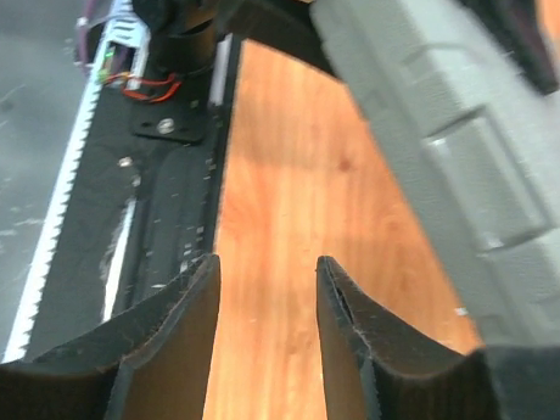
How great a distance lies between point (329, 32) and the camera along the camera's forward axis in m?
0.173

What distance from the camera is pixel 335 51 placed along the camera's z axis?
172mm

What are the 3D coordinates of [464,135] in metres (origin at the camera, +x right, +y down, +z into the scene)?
(0.056, -0.023, 0.143)

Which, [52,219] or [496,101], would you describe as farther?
[52,219]

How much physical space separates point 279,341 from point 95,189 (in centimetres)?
20.5

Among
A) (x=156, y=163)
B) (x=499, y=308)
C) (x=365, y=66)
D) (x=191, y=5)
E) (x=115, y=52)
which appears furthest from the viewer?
(x=115, y=52)

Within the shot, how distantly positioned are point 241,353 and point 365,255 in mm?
141

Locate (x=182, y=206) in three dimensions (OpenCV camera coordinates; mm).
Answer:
(-87, -3, 422)

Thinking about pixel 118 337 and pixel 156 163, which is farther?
pixel 156 163

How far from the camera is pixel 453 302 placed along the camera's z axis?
0.423 meters

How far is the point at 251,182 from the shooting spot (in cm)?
44.4

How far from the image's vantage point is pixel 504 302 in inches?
5.44

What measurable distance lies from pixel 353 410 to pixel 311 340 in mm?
328

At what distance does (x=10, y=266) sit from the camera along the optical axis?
37.7 cm

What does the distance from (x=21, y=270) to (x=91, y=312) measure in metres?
0.067

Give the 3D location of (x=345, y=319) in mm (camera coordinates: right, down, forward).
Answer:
(13, 21, 93)

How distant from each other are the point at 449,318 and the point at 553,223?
307 millimetres

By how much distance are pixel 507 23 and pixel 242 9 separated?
9.6cm

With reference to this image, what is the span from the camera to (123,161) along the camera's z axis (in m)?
0.429

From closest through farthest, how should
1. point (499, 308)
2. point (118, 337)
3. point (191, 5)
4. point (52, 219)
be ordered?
point (118, 337)
point (499, 308)
point (191, 5)
point (52, 219)

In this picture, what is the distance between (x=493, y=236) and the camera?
13.9cm

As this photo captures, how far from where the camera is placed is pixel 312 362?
1.254 feet
